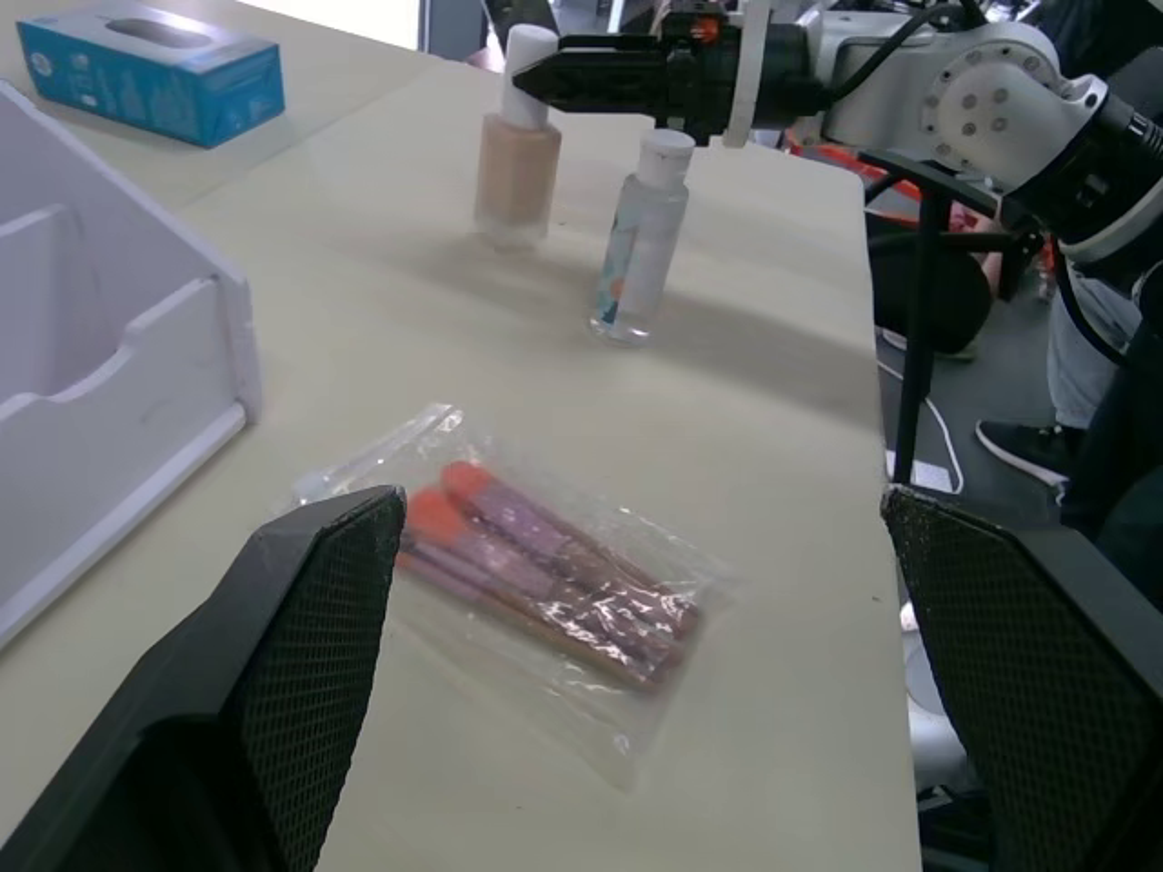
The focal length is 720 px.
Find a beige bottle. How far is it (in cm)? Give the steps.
Pixel: (515, 171)
Opposite edges: (484, 120), (552, 126)
Size in pixels = √((552 - 484)² + (126 - 120)²) = 68 px
True size ≈ 3.7 cm
Distance from the camera = focal length · true size / size in pixels = 720 · 3.7 / 68 = 39.2 cm
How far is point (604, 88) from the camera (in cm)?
34.8
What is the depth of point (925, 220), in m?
0.788
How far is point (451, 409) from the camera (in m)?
0.306
